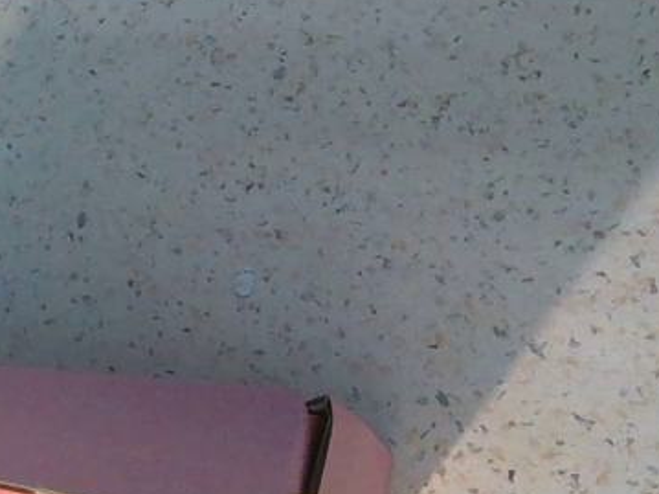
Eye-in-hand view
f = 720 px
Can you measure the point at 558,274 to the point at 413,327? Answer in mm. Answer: around 46 millimetres
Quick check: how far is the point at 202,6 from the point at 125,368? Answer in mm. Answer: around 128 millimetres
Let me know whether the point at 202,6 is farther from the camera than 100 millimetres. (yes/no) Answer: yes
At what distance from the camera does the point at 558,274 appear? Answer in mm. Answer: around 219 millimetres
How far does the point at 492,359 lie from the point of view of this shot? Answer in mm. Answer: around 219 millimetres
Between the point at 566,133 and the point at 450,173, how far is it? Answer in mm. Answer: around 36 millimetres
